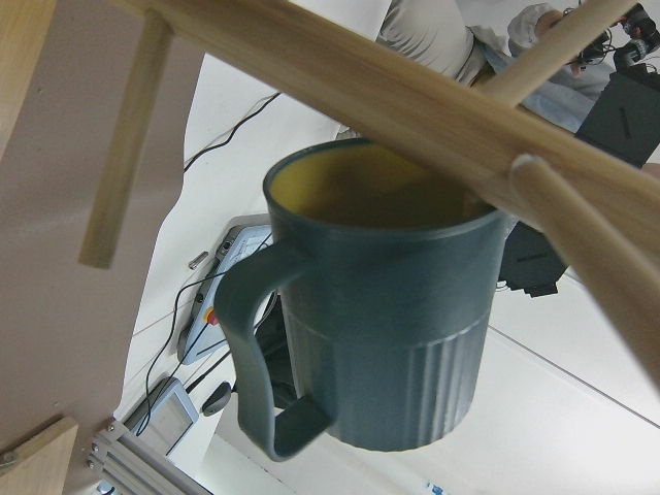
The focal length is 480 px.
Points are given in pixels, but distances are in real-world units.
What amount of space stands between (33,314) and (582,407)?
2491 millimetres

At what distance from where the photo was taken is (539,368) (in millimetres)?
2319

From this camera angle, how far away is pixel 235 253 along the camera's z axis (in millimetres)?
846

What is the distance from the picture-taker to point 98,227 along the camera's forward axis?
0.485 ft

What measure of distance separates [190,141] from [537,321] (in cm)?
207.3

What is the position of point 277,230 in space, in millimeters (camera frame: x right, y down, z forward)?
(-15, -6, 137)

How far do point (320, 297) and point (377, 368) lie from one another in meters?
0.03

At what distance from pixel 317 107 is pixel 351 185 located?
0.04m

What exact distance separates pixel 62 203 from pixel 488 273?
0.29 m

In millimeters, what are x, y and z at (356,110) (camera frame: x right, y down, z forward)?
(7, -38, 132)

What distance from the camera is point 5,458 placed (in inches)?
16.24

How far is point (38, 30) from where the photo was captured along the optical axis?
241mm

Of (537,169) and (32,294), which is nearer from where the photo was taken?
(537,169)

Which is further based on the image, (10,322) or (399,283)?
(10,322)

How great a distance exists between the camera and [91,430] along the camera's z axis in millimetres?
531

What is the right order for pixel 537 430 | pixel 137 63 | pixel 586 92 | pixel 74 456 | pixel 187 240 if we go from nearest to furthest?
pixel 137 63
pixel 74 456
pixel 187 240
pixel 586 92
pixel 537 430

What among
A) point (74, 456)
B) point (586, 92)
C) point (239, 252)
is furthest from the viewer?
point (586, 92)

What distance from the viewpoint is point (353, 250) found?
0.415ft

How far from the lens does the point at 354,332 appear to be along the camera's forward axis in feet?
0.47

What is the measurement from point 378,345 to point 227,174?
63.0 cm

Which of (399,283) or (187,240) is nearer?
(399,283)

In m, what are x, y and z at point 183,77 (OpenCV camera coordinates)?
(-0.112, -0.131, 0.364)

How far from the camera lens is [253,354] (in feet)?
0.42
